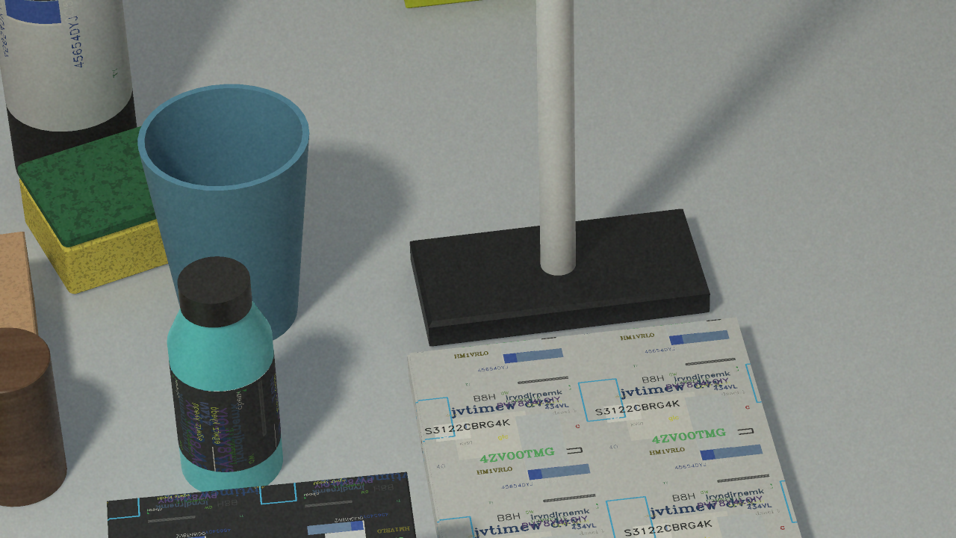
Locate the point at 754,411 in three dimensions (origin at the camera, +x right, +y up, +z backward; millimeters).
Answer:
(119, -61, -1434)

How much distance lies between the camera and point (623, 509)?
139.1cm

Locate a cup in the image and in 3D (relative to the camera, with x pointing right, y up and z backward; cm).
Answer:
(239, 214), at (-10.3, 2.3, -143.1)

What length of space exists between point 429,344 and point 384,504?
0.616 feet

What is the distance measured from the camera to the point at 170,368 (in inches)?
54.83

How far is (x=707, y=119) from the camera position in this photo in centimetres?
161.1

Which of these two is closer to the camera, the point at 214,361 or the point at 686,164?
the point at 214,361

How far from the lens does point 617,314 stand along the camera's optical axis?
1494 mm

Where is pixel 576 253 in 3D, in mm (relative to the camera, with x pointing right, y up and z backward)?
(45, 7, -1514)

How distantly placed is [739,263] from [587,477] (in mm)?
170

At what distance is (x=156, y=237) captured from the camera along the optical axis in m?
1.524

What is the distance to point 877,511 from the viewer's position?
4.609 feet

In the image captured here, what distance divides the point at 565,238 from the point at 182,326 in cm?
20.1

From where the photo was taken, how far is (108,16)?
152.6 centimetres

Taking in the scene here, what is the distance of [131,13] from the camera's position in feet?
5.541

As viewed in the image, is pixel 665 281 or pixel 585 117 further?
pixel 585 117

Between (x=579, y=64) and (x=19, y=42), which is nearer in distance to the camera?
(x=19, y=42)

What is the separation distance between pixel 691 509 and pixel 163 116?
0.292 meters
